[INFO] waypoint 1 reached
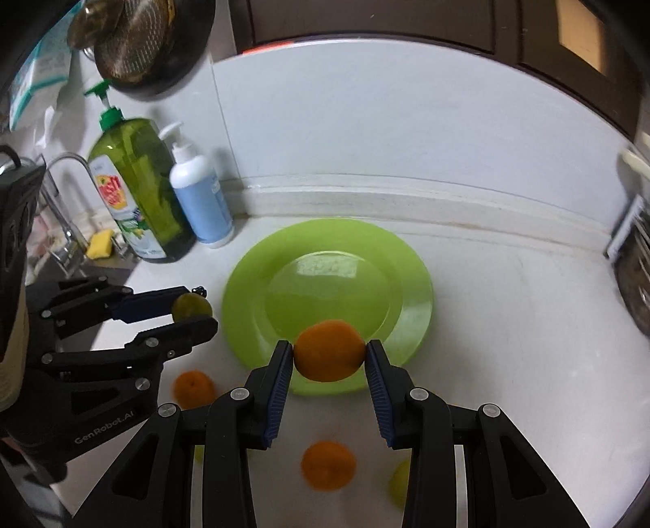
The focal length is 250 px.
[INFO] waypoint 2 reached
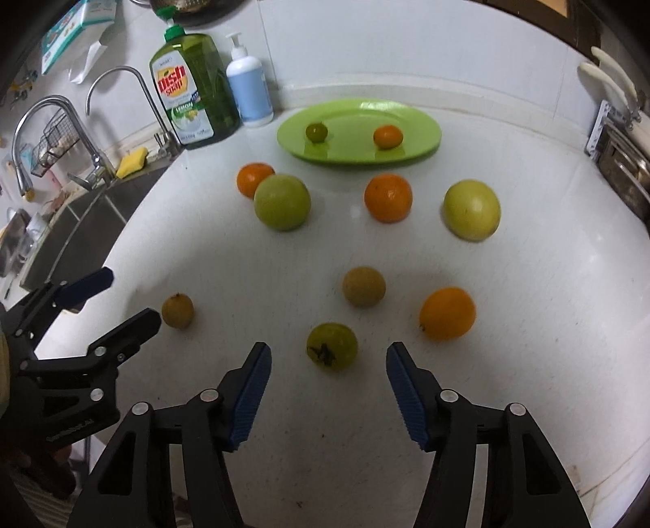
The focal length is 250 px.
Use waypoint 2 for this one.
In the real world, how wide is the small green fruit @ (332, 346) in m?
0.03
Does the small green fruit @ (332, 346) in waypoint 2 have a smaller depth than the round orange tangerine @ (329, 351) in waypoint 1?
no
